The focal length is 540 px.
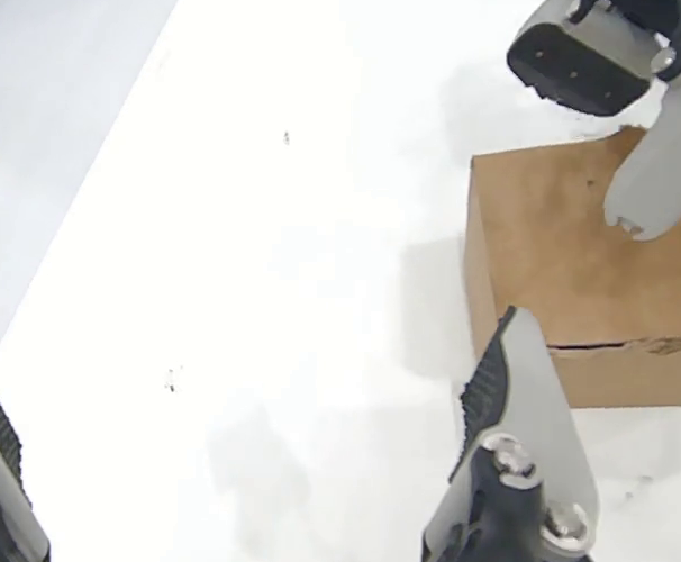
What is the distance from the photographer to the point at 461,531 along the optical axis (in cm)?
8.3

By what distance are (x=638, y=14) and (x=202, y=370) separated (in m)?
0.25

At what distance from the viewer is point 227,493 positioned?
25.6 cm

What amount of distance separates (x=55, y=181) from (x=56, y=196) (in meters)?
0.05

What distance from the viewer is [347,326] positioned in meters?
0.29

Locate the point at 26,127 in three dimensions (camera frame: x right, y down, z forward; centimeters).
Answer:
(-93.1, -46.8, 147.0)

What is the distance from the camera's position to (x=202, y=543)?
9.70 inches

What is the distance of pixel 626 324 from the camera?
19.6 cm

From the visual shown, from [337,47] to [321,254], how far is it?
167 mm

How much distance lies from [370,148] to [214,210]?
0.10m

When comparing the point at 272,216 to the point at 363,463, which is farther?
the point at 272,216

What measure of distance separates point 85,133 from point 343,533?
1462 mm

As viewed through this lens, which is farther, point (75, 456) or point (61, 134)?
point (61, 134)

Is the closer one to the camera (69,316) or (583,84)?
(583,84)

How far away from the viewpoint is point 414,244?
30.5cm

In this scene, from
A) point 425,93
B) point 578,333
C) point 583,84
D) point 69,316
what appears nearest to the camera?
point 578,333

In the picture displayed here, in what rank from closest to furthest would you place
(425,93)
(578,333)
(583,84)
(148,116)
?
(578,333)
(583,84)
(425,93)
(148,116)

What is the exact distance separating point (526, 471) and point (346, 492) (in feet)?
0.58

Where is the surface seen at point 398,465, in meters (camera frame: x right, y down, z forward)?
(0.026, 0.084, 0.253)

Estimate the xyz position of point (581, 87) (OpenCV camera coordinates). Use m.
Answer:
(0.097, -0.079, 0.242)

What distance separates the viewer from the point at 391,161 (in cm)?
33.3

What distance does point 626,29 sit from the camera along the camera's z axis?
22.8 centimetres

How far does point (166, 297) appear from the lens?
315 millimetres
